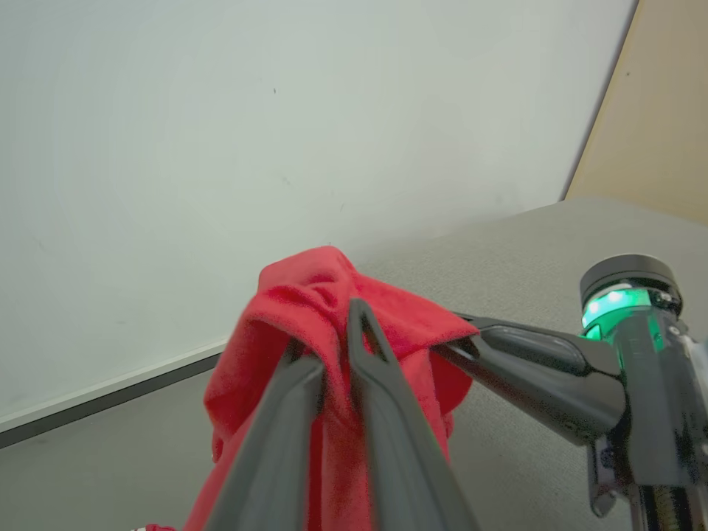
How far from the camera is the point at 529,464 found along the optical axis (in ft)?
1.377

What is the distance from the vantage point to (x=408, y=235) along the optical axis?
43.40 inches

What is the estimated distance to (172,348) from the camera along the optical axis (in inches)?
29.12

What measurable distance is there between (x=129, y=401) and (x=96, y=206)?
0.443 m

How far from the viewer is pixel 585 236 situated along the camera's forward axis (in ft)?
2.705

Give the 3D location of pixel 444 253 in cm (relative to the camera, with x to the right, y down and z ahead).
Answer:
(17.7, -2.3, 72.8)

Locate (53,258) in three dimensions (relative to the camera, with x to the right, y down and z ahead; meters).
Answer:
(-0.481, -0.012, 0.535)

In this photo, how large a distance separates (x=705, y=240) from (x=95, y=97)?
115.9 centimetres

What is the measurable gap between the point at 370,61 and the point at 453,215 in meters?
0.586

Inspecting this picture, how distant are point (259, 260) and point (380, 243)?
388mm

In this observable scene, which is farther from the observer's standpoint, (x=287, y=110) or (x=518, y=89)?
(x=518, y=89)

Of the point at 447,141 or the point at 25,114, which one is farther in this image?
the point at 447,141

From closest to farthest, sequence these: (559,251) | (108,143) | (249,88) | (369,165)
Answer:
(108,143) < (249,88) < (559,251) < (369,165)

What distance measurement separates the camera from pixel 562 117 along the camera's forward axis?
4.489 feet

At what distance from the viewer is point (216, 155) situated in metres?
0.645

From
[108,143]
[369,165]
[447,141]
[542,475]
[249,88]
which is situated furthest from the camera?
[447,141]

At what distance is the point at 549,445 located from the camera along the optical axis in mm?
413

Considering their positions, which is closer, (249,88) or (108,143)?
(108,143)

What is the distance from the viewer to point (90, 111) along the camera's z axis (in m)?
0.500

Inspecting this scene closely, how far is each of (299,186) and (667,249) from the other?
76.7 centimetres

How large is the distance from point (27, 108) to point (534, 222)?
39.39 inches

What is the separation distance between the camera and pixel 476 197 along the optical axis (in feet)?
4.105

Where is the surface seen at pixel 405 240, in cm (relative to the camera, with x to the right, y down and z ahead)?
(15.4, -7.3, 109.3)
